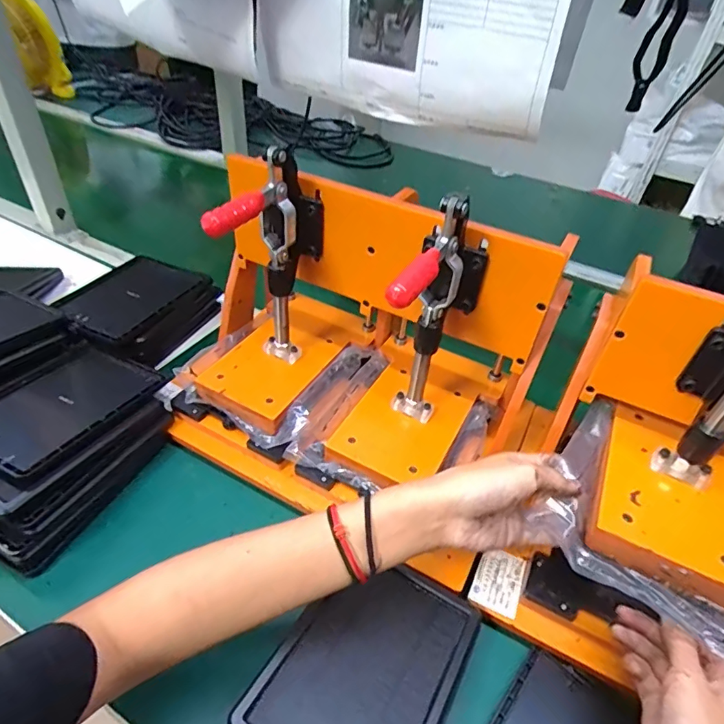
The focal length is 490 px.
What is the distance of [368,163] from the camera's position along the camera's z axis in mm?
1320

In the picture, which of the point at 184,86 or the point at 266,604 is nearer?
the point at 266,604

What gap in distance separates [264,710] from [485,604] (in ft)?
0.61

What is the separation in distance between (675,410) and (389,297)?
0.842 ft

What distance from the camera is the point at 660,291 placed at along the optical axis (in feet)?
1.16

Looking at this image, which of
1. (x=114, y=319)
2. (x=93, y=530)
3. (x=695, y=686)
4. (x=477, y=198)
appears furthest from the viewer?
(x=477, y=198)

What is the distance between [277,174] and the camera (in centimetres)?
41.3

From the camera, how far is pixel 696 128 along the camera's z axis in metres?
1.92

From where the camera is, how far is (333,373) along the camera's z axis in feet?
1.78

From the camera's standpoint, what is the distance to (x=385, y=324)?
0.56m

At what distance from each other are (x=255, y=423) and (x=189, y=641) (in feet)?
0.71

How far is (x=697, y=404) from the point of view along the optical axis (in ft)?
1.25

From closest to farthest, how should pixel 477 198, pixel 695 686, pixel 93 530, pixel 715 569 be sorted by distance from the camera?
pixel 695 686
pixel 715 569
pixel 93 530
pixel 477 198

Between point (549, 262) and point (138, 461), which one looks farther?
point (138, 461)

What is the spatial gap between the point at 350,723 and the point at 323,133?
131.9 cm

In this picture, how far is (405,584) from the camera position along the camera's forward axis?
396 mm

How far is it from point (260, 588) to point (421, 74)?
0.42m

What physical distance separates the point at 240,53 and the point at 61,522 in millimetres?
457

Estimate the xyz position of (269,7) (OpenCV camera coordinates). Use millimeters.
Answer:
(-88, -335, 462)

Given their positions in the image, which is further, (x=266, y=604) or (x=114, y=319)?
(x=114, y=319)

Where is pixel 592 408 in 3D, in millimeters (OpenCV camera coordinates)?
(209, 42, 443)

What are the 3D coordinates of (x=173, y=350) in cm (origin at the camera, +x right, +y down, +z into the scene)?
(-24.1, -1.4, 62.6)

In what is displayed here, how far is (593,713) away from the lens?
36.3 centimetres
